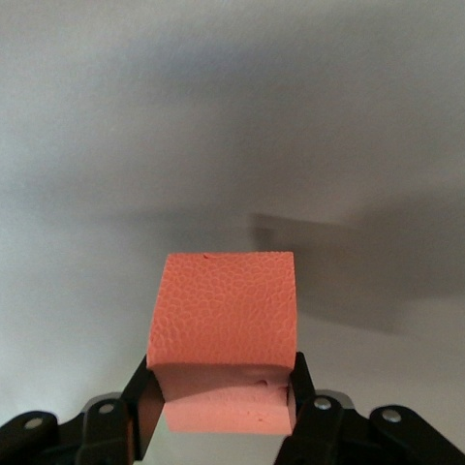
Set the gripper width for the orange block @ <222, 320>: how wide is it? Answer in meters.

About 0.057 meters across.

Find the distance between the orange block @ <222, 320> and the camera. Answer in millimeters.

Around 150 millimeters.

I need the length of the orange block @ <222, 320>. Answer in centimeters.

8.0 centimeters.

